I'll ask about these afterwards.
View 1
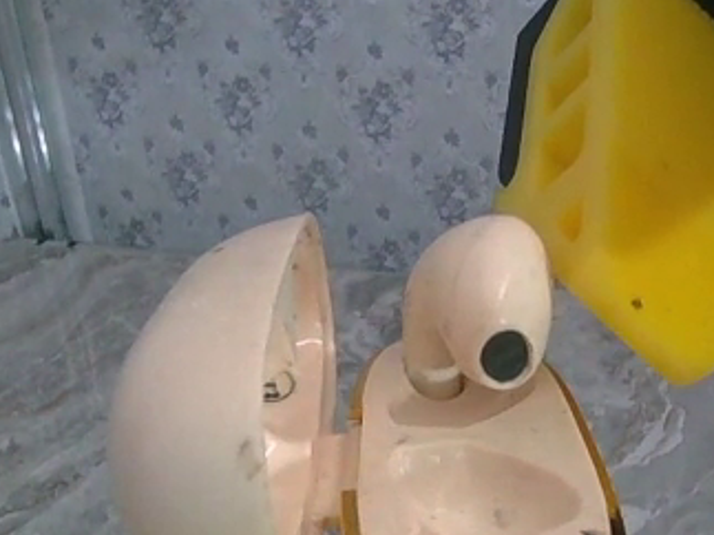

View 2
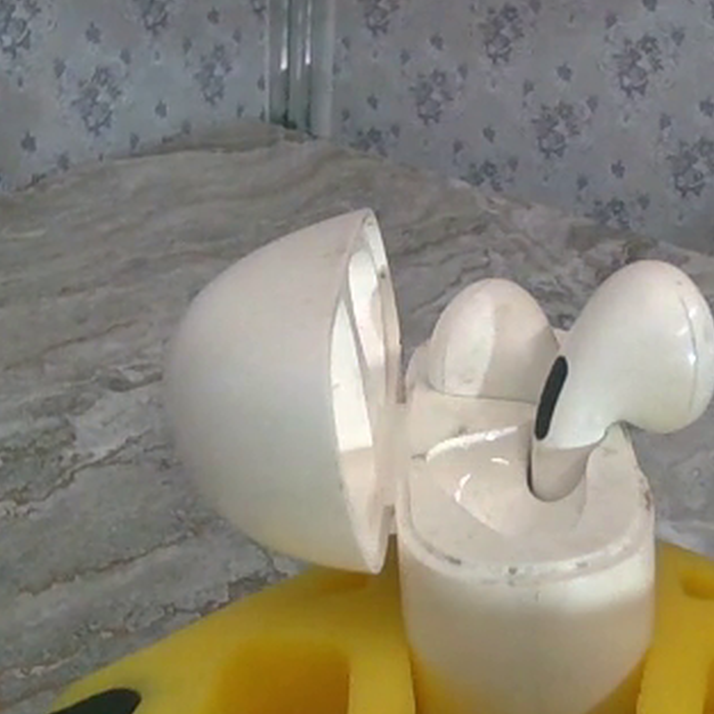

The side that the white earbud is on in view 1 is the right.
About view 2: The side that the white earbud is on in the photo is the right.
